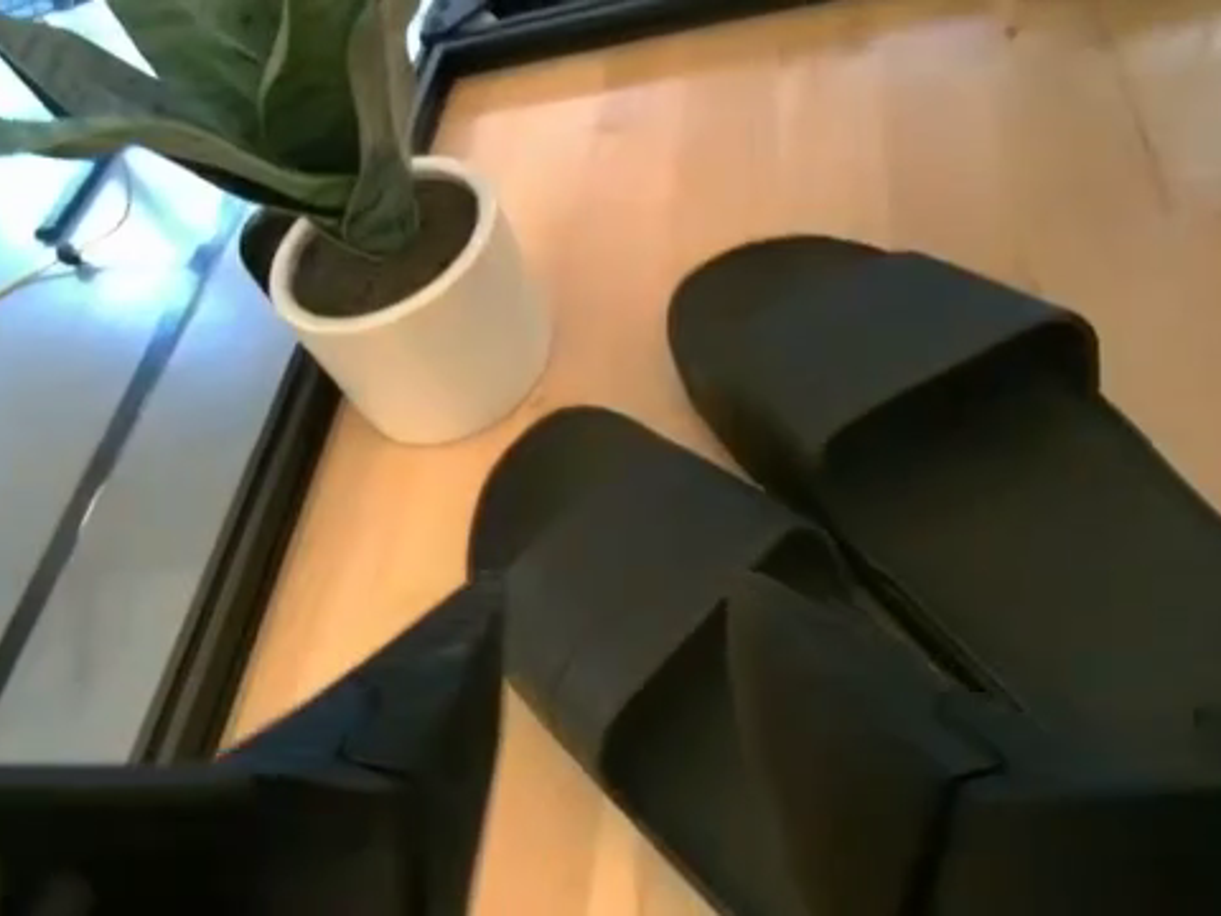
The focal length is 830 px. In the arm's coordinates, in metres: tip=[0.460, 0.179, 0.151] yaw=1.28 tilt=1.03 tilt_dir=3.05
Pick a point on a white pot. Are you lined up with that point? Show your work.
White pot: pixel (408, 304)
Going straight down, the gripper lands at: (753, 836)
Offset right in the picture ≈ -0.089 m
Offset up in the picture ≈ 0.172 m
Picture right, in the arm's axes = (cos(yaw), sin(yaw)) = (cos(1.28), sin(1.28)) = (0.287, 0.958)
Picture up, in the arm's axes = (-sin(yaw), cos(yaw)) = (-0.958, 0.287)
Move = offset right × picture right + offset up × picture up = -0.089 × (0.287, 0.958) + 0.172 × (-0.958, 0.287) = (-0.190, -0.036) m
Goal = tip + move = (0.460, 0.179) + (-0.190, -0.036) = (0.270, 0.143) m
Length of the move = √((-0.190)² + (-0.036)²) = 0.193 m
Lined up (within 0.02 m)? 0.193 ≥ 0.02, so no
